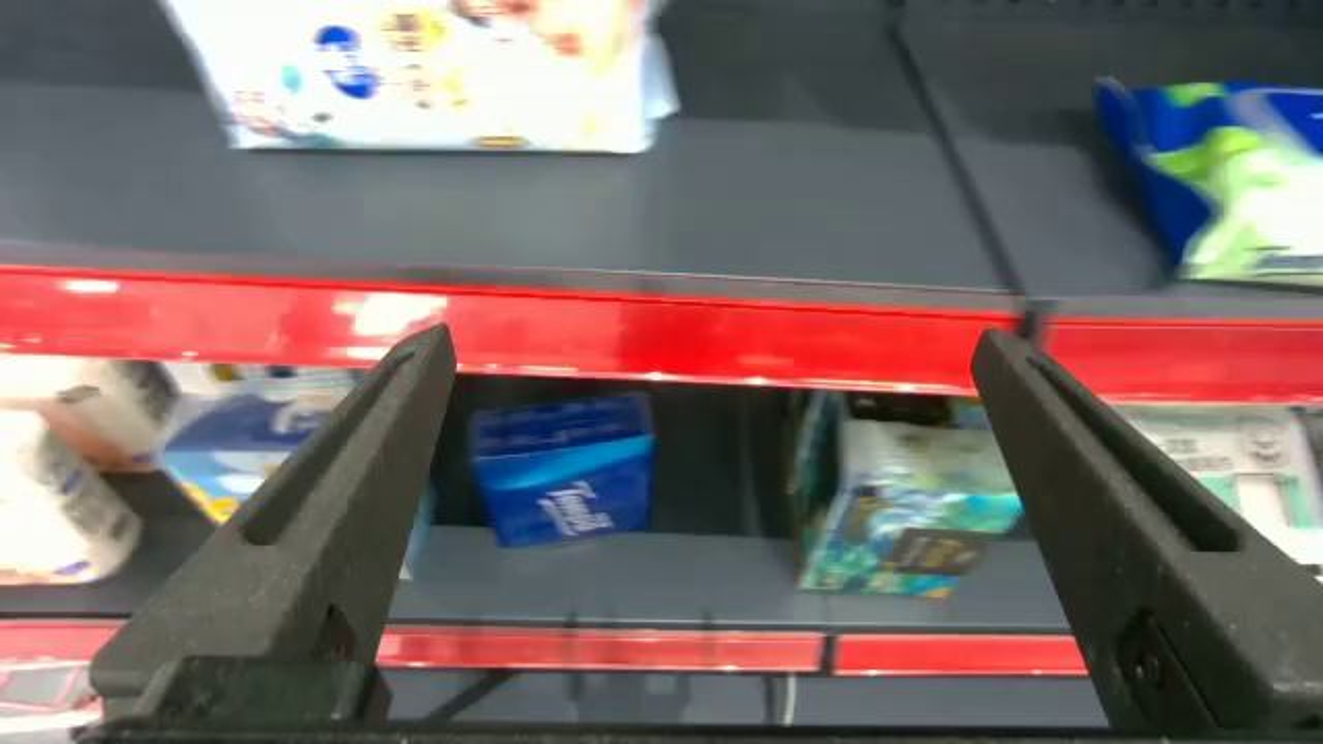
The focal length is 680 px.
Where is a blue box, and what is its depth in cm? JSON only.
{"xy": [563, 466], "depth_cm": 55.4}
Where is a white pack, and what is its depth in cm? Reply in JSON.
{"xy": [424, 75], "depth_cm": 30.8}
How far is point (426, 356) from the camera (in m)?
0.116
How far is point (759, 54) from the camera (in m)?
0.436
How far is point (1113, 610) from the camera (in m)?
0.086
